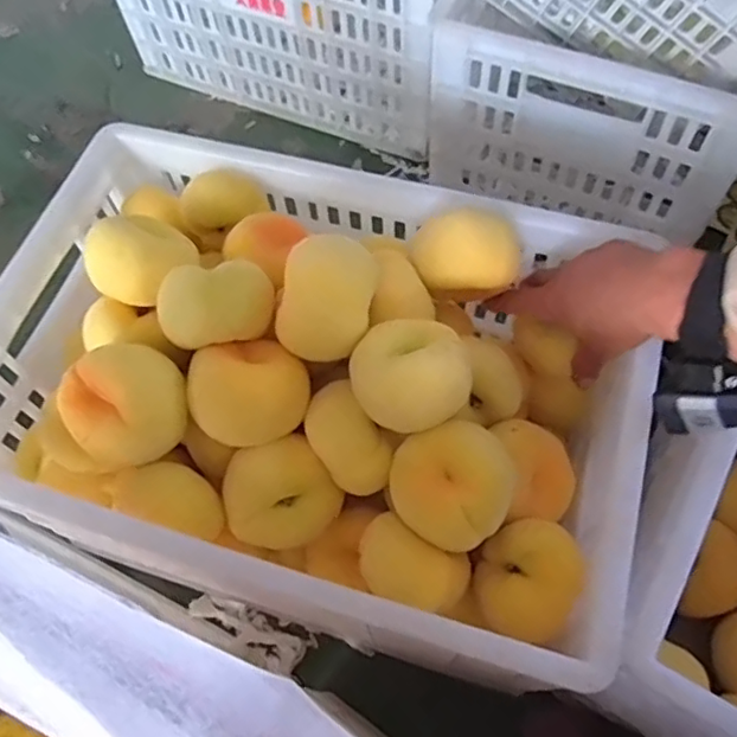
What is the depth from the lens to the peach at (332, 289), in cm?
44.8
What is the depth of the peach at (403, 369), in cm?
42.8
